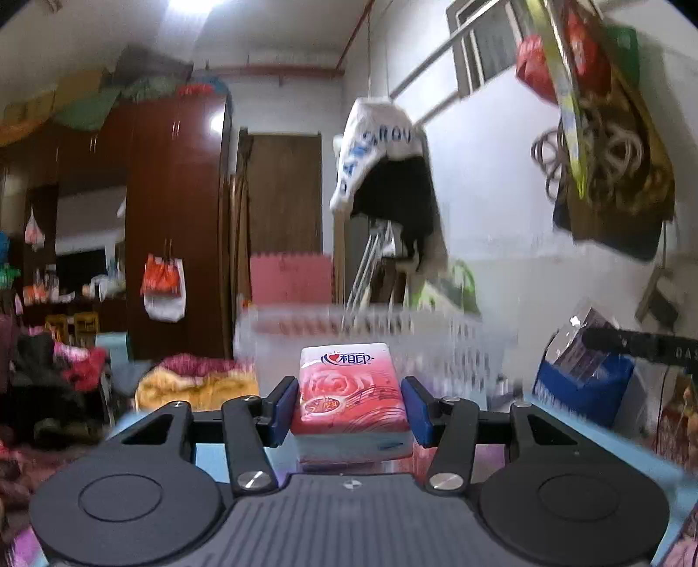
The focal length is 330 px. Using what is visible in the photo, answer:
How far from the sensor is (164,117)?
191.0 centimetres

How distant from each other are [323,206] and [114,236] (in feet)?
6.513

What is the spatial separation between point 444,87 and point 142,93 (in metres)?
2.321

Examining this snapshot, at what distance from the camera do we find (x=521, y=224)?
35.68 inches

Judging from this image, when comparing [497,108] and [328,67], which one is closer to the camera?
[497,108]

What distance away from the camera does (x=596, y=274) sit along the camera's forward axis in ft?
2.118

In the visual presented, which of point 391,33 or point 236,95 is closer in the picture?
point 391,33

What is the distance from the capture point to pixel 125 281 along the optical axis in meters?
2.034

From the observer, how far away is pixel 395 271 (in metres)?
1.748

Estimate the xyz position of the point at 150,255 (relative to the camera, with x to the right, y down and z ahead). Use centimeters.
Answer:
(-147.1, -40.1, 206.1)

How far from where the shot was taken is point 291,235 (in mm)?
2859

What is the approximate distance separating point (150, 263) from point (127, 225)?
0.379 m

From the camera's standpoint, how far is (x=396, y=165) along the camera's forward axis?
135.7 cm

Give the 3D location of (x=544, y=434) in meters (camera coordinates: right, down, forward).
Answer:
(0.058, 0.037, 0.079)

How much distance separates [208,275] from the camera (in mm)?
2218

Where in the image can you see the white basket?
[436, 331]

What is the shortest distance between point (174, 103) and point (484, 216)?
2.421 meters

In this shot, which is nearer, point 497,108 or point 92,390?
point 92,390

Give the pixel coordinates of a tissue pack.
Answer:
[351,392]
